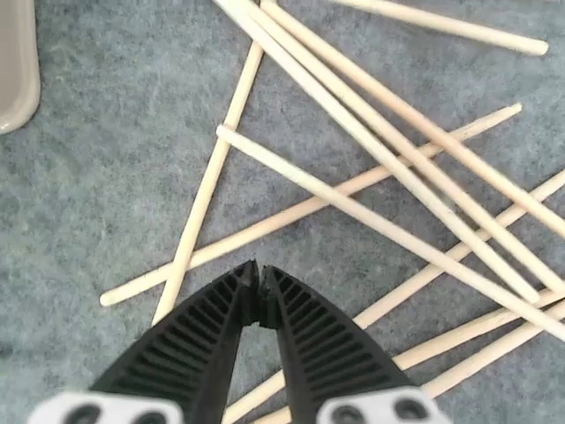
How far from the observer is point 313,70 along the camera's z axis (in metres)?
0.175

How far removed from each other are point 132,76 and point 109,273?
0.085m

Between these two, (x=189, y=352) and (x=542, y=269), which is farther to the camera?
(x=542, y=269)

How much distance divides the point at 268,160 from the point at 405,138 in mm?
59

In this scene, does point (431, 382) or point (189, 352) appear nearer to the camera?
point (189, 352)

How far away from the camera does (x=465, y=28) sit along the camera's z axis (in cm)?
17.9

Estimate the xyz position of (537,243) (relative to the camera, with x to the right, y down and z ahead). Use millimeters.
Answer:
(110, 15, 172)

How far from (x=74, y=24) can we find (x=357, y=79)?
4.99 inches

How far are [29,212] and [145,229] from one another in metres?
0.049

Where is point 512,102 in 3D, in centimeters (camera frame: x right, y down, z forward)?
(10.3, -4.7, 17.7)

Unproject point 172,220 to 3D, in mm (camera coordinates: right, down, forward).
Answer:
(-45, 5, 170)

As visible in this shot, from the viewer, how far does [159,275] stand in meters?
0.165

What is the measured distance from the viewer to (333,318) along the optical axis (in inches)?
4.11

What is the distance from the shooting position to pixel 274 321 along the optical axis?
11.8cm

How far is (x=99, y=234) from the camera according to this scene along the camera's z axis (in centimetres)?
16.9

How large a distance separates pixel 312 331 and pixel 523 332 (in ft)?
0.375

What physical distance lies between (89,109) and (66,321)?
0.090 m

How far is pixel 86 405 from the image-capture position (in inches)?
2.84

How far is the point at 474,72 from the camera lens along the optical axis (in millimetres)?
179

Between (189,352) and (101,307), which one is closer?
(189,352)

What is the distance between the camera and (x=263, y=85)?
6.96 inches
